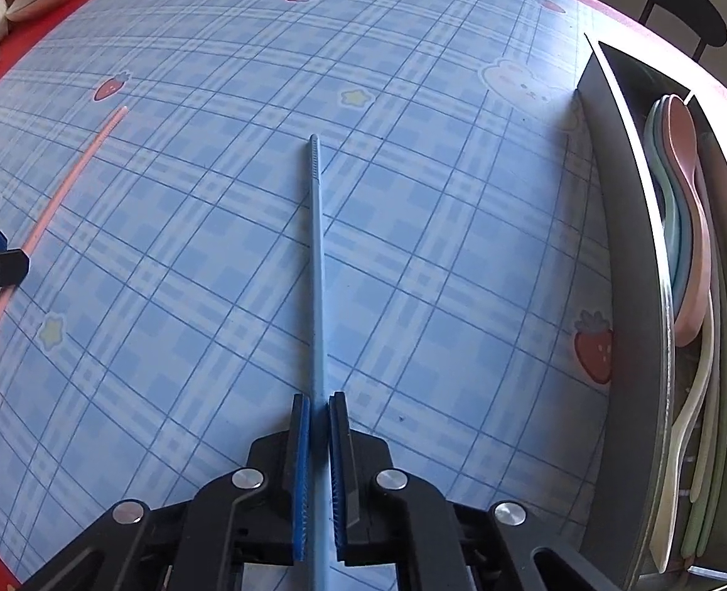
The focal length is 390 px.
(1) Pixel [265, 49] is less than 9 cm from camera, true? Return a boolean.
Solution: False
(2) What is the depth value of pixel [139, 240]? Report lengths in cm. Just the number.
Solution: 15.1
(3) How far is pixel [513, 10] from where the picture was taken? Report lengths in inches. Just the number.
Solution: 9.3
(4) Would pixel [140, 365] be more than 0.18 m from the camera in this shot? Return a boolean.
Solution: False
